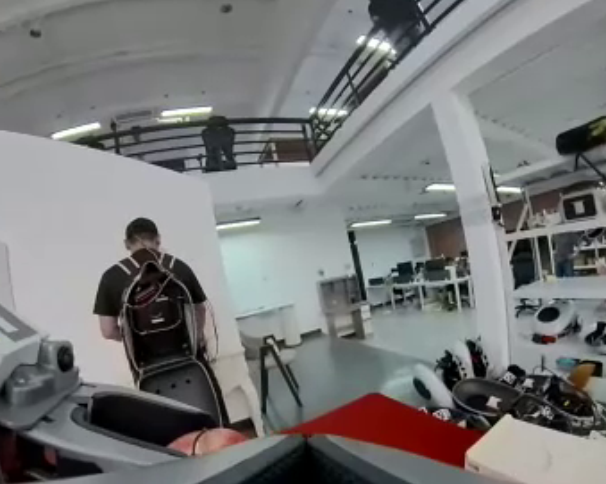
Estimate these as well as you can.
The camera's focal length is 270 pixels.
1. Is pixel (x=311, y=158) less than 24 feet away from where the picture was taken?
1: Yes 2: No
1
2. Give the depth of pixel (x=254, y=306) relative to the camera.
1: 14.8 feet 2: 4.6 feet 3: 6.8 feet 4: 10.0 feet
1
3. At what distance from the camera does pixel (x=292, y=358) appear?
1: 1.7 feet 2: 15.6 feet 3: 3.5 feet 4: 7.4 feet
4
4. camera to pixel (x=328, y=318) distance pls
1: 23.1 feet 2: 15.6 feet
2
